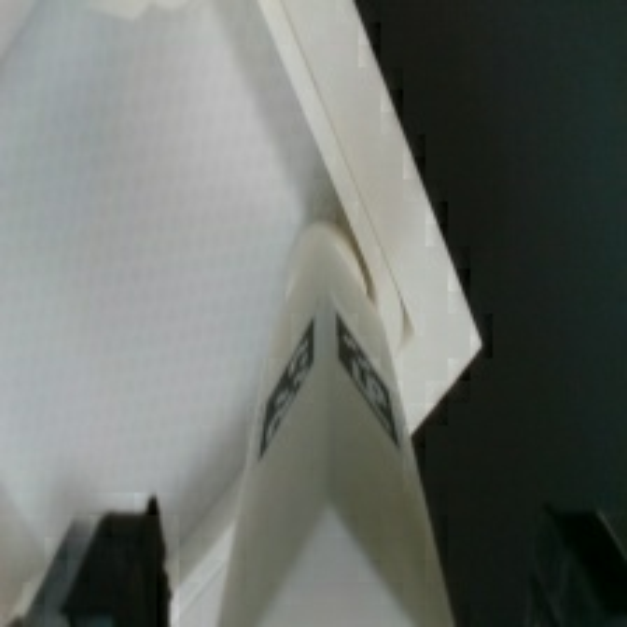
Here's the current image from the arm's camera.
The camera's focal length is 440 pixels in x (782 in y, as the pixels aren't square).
how far between pixel [90, 132] and pixel [516, 348]
Use inches. -> Approx. 7.8 inches.
What's the depth of pixel [533, 365] in this frame (inches)? -> Approx. 8.4 inches.
So how far away from us is pixel [516, 348] in this picture (inches)? -> Approx. 8.4 inches.
